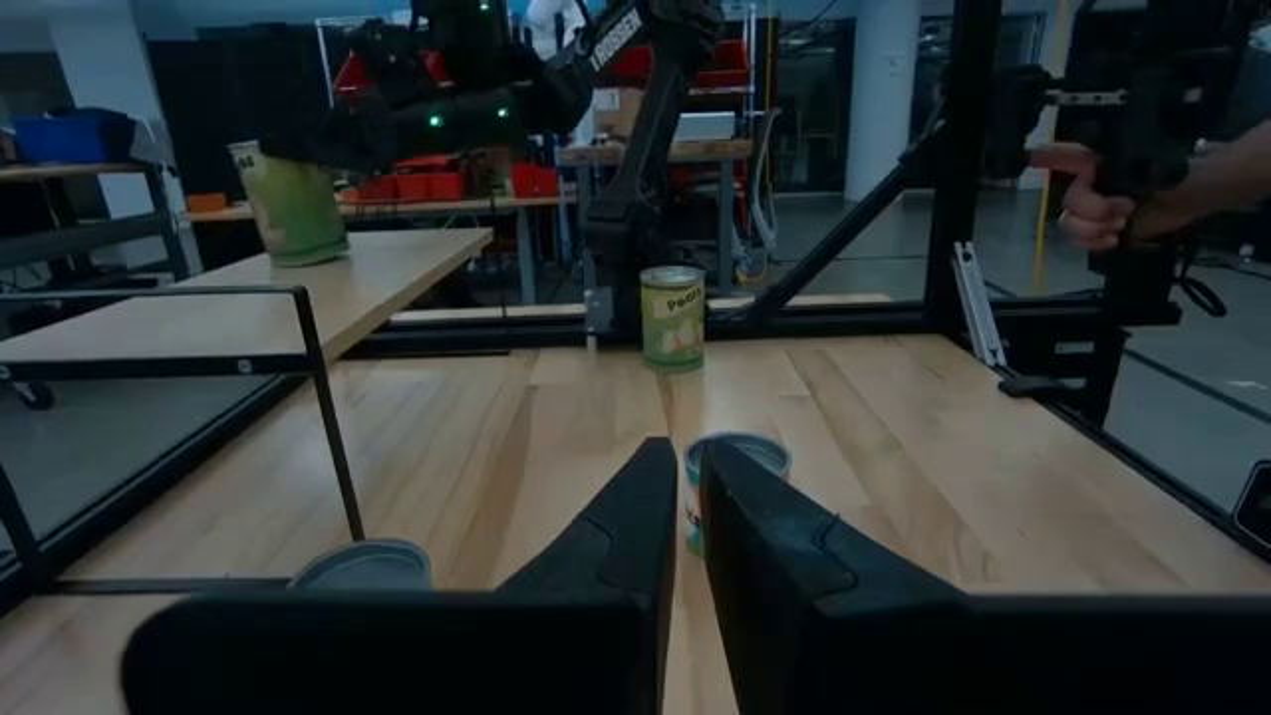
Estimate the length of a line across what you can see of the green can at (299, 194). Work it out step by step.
Actual span ≈ 6.6 cm
Endpoints: (252, 212), (330, 184)
Span in pixels = √((330 − 252)² + (212 − 184)²) = 83 px
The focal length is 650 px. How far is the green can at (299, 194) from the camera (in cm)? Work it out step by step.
Depth = focal length × actual span ÷ span in pixels = 650 × 6.6 ÷ 83 = 51.7 cm
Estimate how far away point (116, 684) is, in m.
0.318
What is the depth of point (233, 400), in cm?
63.0
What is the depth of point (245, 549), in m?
0.418
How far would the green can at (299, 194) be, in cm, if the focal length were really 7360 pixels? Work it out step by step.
Depth = focal length × actual span ÷ span in pixels = 7360 × 6.6 ÷ 83 = 585.3 cm
